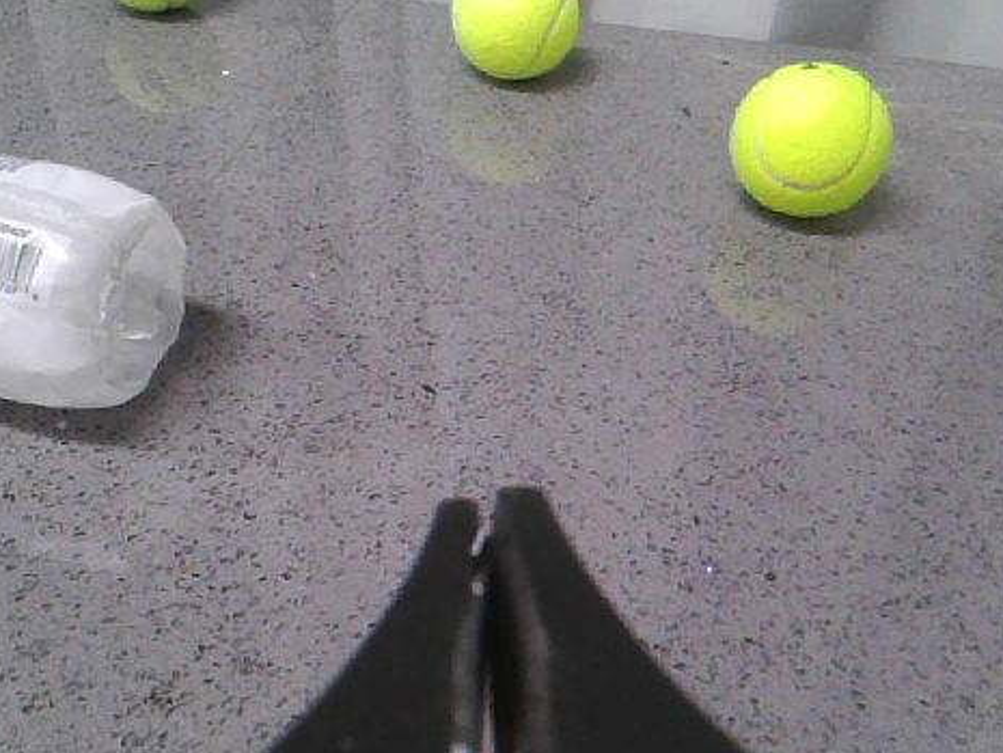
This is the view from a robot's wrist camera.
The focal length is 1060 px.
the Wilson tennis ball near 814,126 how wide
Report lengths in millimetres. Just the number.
66

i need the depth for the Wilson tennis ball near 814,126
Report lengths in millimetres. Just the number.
442

